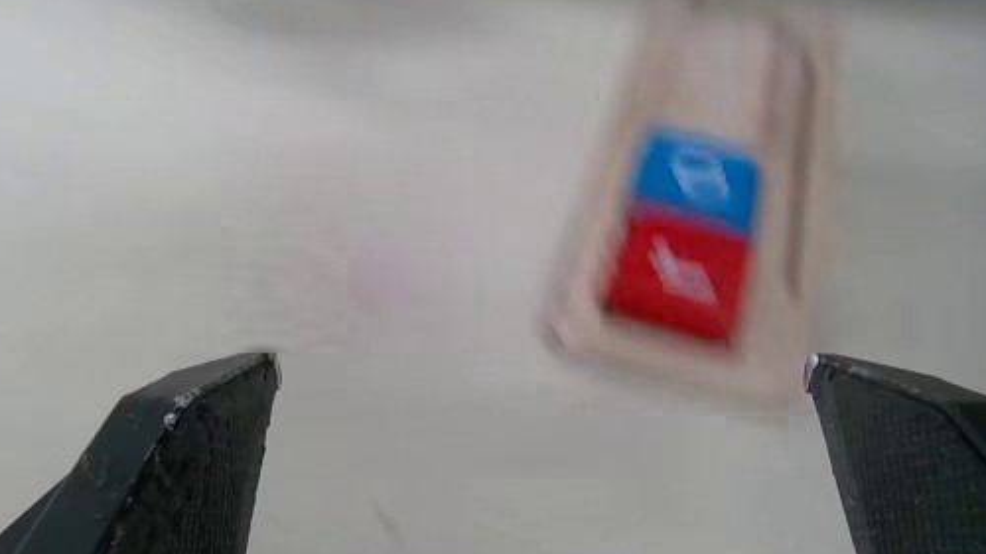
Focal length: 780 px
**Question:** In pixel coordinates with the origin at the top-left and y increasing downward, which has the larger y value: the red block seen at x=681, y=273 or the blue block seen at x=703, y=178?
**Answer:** the red block

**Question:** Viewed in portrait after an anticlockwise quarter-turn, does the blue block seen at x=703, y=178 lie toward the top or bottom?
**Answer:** top

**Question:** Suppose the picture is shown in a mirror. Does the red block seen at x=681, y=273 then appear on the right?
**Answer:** no

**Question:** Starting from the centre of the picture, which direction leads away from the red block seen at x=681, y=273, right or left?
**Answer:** left

